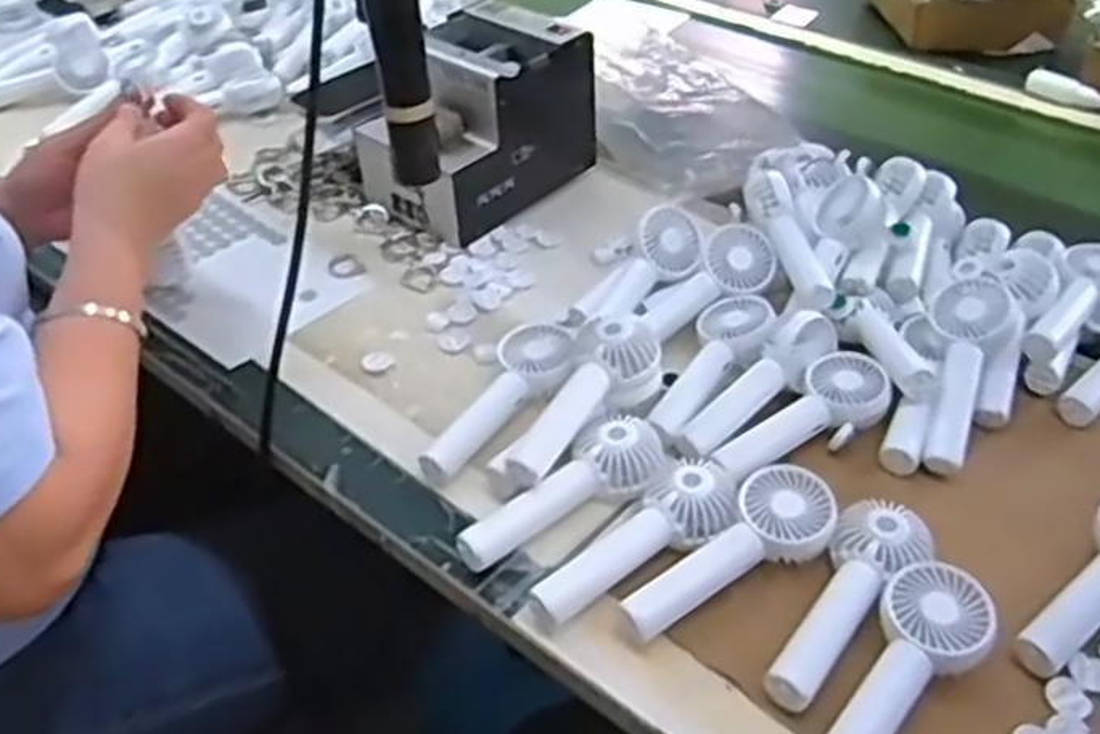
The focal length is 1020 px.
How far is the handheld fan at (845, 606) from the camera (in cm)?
56.6
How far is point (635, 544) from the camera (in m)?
0.581
